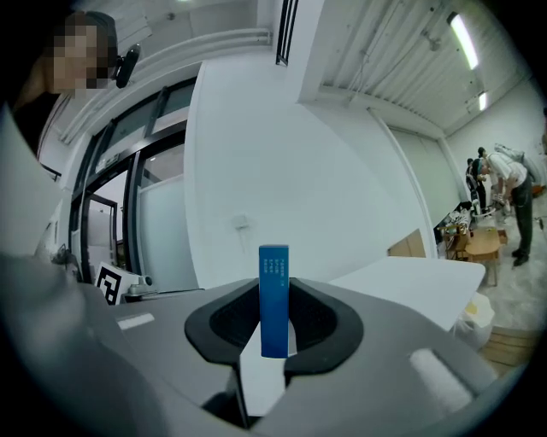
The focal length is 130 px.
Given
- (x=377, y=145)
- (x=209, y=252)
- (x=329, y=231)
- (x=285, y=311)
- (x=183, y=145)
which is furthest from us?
(x=183, y=145)

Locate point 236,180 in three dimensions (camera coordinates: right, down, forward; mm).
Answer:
(-278, -257, 894)

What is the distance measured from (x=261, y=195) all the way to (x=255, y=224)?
0.20 m

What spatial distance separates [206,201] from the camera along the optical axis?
33.14 inches

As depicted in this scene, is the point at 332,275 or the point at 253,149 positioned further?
the point at 253,149

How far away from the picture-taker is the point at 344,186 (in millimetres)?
967

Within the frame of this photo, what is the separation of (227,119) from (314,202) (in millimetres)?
1120

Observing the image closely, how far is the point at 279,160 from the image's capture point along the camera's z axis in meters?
0.96

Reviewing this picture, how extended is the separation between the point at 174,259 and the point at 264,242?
0.96 m

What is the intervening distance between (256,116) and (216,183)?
0.78m

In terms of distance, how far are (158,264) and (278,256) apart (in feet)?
5.16

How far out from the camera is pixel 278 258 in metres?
0.10

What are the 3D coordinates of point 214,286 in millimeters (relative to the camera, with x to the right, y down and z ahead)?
(-381, 450, 718)

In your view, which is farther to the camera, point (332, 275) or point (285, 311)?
point (332, 275)

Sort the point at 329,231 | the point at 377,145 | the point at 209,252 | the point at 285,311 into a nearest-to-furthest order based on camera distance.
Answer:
the point at 285,311, the point at 209,252, the point at 329,231, the point at 377,145

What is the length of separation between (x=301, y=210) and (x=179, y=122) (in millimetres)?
1917

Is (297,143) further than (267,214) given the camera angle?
Yes

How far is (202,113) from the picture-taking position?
102.6 cm

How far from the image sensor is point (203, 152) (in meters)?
0.92

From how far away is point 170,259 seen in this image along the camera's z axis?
3.362 ft

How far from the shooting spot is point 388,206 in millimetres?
982

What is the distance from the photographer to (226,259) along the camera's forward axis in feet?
2.54

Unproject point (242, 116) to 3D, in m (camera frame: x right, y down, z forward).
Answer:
(-0.312, -0.959, 1.041)
